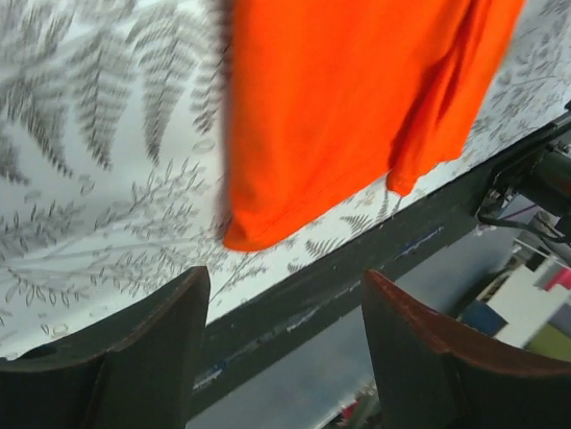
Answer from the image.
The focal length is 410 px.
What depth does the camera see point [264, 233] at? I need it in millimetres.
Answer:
198 millimetres.
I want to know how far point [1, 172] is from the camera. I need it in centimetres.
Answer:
12.1 centimetres.
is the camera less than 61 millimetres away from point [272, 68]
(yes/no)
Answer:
No.
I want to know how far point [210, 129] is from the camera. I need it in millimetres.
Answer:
161 millimetres.
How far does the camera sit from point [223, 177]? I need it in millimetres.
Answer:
182 millimetres.
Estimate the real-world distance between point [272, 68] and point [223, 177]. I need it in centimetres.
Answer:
5.5 centimetres.
